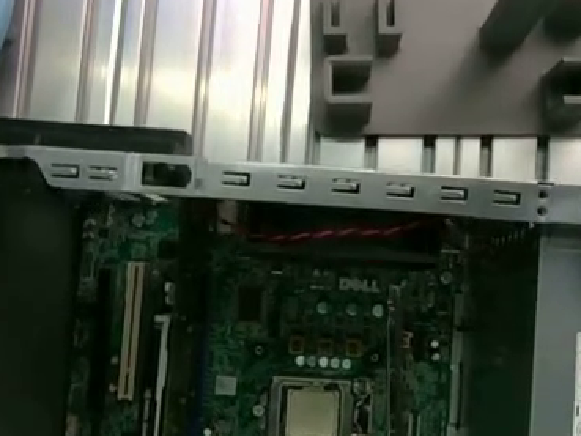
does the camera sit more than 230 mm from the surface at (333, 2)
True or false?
True.
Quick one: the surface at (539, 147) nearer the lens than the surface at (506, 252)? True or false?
False.
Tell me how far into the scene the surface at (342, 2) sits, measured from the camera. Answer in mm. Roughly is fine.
415
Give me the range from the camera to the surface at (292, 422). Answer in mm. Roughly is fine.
391
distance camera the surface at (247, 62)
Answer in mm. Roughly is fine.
439
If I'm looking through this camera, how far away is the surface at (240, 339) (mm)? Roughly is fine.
405
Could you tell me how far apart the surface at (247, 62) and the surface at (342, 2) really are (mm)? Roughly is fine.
75
